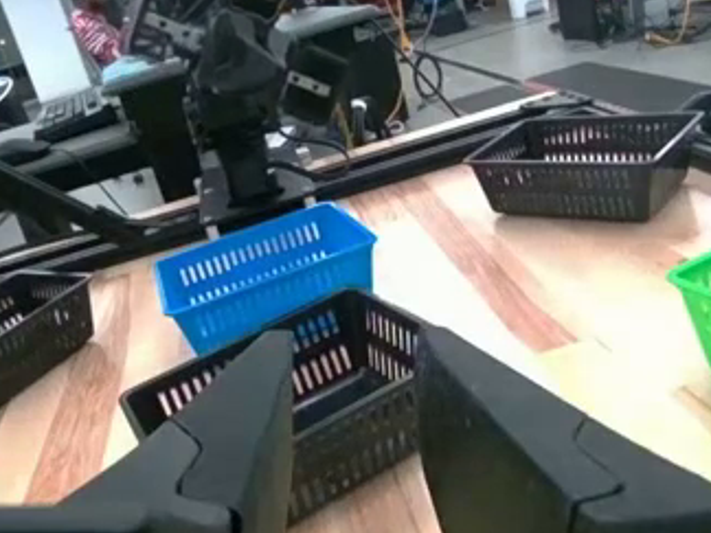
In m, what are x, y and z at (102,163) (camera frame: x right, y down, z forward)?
(-0.425, -0.172, 1.151)

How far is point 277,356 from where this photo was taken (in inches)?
3.63

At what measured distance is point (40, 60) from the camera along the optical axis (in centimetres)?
365.5

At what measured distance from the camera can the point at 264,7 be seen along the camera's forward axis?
0.58 meters

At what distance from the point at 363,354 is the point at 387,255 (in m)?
0.18

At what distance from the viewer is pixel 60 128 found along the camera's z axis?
122.6 cm

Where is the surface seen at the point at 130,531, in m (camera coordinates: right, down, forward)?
(-0.011, 0.013, 0.034)

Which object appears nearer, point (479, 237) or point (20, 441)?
point (20, 441)

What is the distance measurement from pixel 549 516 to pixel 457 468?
0.02 metres

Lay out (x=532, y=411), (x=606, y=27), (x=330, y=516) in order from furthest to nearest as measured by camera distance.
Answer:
1. (x=606, y=27)
2. (x=330, y=516)
3. (x=532, y=411)

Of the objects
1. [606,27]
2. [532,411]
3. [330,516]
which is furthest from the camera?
[606,27]

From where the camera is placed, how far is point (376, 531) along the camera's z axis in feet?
1.11

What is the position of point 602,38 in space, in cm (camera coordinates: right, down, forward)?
(141.1, -131.9, 419.4)

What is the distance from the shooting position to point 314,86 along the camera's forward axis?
0.61 metres

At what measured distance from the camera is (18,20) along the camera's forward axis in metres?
3.57

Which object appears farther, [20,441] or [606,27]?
[606,27]

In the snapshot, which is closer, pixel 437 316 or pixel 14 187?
pixel 437 316

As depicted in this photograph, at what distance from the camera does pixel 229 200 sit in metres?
0.78

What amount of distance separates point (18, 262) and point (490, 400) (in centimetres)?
82.2

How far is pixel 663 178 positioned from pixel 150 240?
0.51 m

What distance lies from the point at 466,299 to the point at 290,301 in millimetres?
126

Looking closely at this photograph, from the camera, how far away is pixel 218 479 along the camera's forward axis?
6.1cm

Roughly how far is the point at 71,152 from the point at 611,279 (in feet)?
3.04
